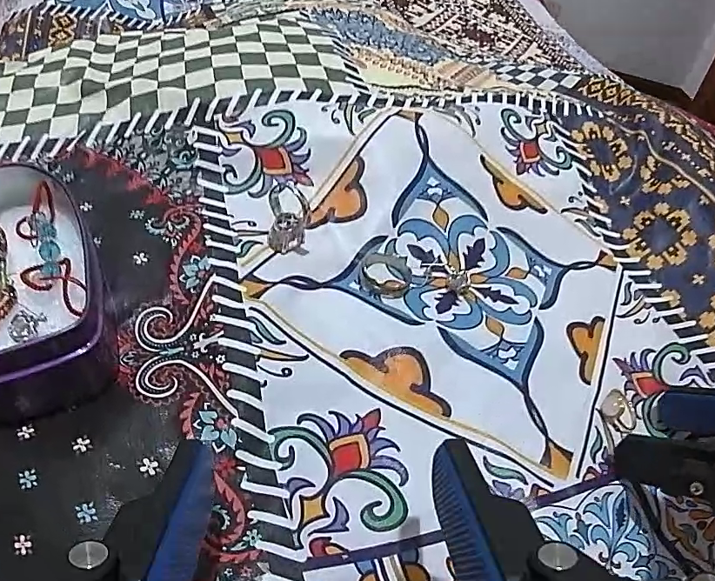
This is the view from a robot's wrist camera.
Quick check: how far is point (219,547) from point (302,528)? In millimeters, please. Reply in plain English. The estimated distance from point (302,528) to point (219,547) is 25 millimeters.
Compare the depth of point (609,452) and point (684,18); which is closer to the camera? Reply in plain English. Measured from the camera, the closer of point (609,452) and point (684,18) is point (609,452).
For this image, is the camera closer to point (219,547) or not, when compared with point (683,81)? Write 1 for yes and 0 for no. 1
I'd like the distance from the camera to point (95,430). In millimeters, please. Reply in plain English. The distance between the lens and point (95,430) is 146 millimeters.
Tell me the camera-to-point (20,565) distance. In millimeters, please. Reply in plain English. Point (20,565) has a depth from the camera of 113 millimeters.
